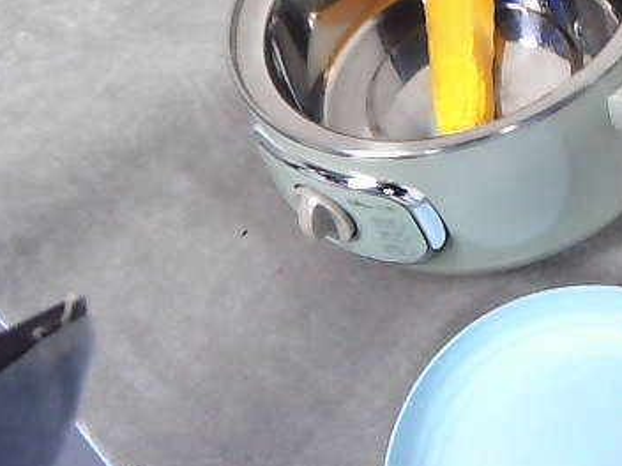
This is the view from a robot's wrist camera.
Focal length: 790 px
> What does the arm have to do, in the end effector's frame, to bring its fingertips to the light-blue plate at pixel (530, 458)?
right by 7.6 centimetres, down by 20.1 centimetres, forward by 19.5 centimetres
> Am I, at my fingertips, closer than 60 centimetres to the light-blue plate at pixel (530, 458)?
yep
